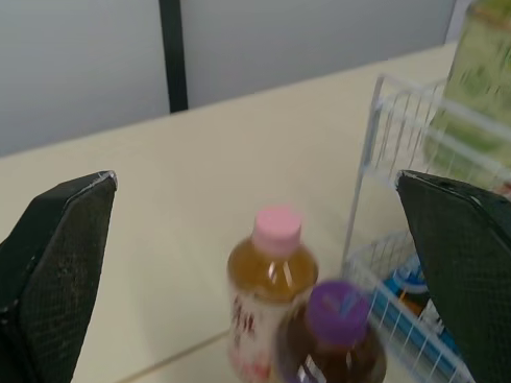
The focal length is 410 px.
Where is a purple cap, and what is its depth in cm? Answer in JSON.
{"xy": [338, 310], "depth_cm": 20.2}
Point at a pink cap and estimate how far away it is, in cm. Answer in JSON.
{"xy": [275, 237], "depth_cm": 24.7}
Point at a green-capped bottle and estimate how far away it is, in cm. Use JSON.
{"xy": [503, 71], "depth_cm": 23.5}
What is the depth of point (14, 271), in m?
0.060
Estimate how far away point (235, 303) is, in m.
0.276
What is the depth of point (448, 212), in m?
0.080
